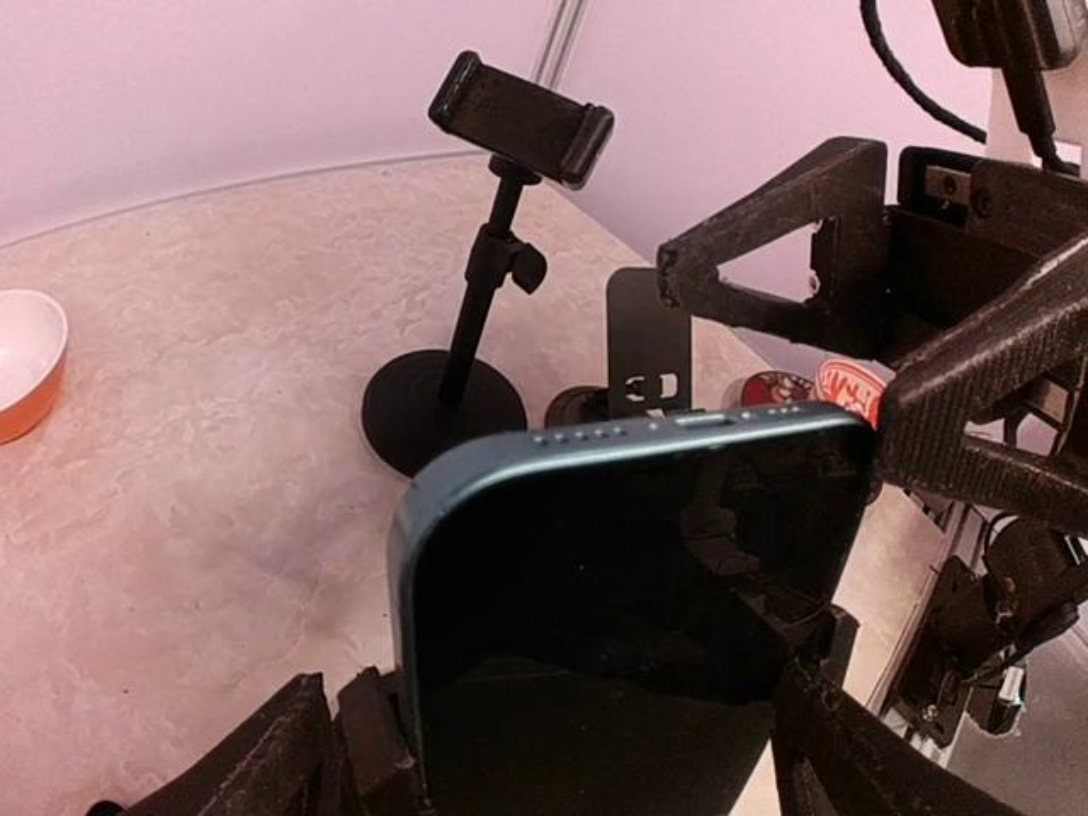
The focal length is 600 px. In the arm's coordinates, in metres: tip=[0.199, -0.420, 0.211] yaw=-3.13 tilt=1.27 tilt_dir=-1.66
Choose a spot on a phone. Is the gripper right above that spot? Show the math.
Phone: at (609, 587)
Going straight down, the gripper lands at: (553, 706)
Error right in the picture ≈ -0.006 m (measured in the arm's xy plane; from this camera angle, the point appears right of the landing spot)
Error up in the picture ≈ 0.002 m
Picture right, in the arm's axes = (cos(yaw), sin(yaw)) = (cos(-3.13), sin(-3.13)) = (-1.000, -0.012)
Picture up, in the arm's axes = (-sin(yaw), cos(yaw)) = (0.012, -1.000)
Move = error right × picture right + error up × picture up = -0.006 × (-1.000, -0.012) + 0.002 × (0.012, -1.000) = (0.006, -0.002) m
Goal = tip + move = (0.199, -0.420) + (0.006, -0.002) = (0.205, -0.422) m
Length of the move = √(0.006² + (-0.002)²) = 0.006 m
Lined up (within 0.02 m)? 0.006 < 0.02, so yes
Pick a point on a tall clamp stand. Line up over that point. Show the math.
Tall clamp stand: at (432, 400)
Going straight down, the gripper lands at: (553, 706)
Error right in the picture ≈ -0.020 m
Error up in the picture ≈ 0.257 m
Picture right, in the arm's axes = (cos(yaw), sin(yaw)) = (cos(-3.13), sin(-3.13)) = (-1.000, -0.012)
Picture up, in the arm's axes = (-sin(yaw), cos(yaw)) = (0.012, -1.000)
Move = error right × picture right + error up × picture up = -0.020 × (-1.000, -0.012) + 0.257 × (0.012, -1.000) = (0.023, -0.257) m
Goal = tip + move = (0.199, -0.420) + (0.023, -0.257) = (0.222, -0.677) m
Length of the move = √(0.023² + (-0.257)²) = 0.258 m
Lined up already (within 0.02 m)? 0.258 ≥ 0.02, so no
